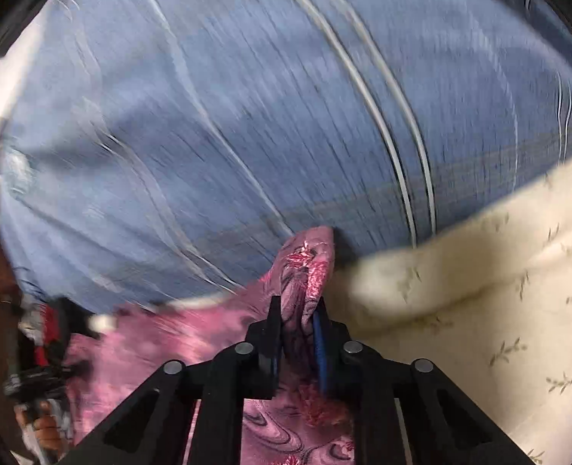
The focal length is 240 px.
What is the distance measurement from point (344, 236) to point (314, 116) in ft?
0.23

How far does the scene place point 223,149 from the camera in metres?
0.12

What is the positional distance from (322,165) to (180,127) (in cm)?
8.0

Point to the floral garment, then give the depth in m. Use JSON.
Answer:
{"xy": [301, 269], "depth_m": 0.117}

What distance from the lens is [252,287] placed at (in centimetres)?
16.9

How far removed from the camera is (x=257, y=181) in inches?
4.84

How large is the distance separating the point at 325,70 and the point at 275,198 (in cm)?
7.2

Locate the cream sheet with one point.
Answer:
(500, 324)

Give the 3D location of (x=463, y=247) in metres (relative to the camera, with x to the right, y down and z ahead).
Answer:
(0.107, 0.008, 0.112)

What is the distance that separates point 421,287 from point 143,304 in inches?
10.12

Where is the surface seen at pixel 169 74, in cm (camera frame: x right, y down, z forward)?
(-6.5, -8.8, 9.7)

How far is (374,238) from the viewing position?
0.13 metres

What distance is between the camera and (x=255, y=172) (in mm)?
120

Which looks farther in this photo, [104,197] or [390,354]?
[104,197]

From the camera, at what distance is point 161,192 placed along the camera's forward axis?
13.7 centimetres

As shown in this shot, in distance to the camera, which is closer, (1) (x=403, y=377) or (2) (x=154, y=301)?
(1) (x=403, y=377)

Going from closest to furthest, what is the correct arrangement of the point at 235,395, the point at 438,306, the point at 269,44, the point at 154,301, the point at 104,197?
1. the point at 235,395
2. the point at 269,44
3. the point at 438,306
4. the point at 104,197
5. the point at 154,301

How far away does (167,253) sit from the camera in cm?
16.7

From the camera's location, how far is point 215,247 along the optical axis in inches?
6.14
